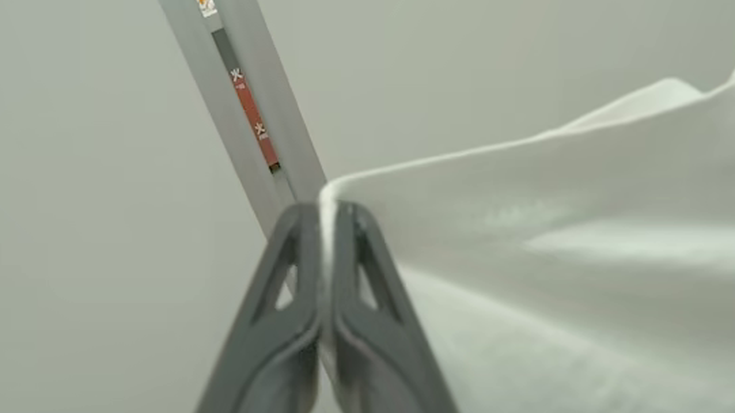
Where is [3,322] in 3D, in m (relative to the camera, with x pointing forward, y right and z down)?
(0.542, -0.312, 0.100)

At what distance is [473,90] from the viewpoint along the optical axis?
73.0 cm

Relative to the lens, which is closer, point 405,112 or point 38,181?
point 38,181

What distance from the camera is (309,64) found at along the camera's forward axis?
636 millimetres

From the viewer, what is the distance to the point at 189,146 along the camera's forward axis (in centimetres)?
59.4

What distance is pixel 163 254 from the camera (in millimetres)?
599

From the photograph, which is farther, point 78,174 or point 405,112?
point 405,112

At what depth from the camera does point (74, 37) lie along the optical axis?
53.4 cm

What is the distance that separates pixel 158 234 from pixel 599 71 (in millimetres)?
542

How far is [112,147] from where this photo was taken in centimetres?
56.1

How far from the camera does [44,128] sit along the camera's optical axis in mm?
533

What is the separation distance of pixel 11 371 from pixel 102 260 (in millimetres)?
123

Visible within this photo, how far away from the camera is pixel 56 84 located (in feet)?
1.75

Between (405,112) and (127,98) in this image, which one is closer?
(127,98)

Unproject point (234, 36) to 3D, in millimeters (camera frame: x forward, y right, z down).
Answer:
(599, -122, -157)

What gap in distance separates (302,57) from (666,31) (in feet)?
1.59

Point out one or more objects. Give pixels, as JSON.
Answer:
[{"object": "white sleeve", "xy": [652, 291]}]

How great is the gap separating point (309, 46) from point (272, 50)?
0.123ft
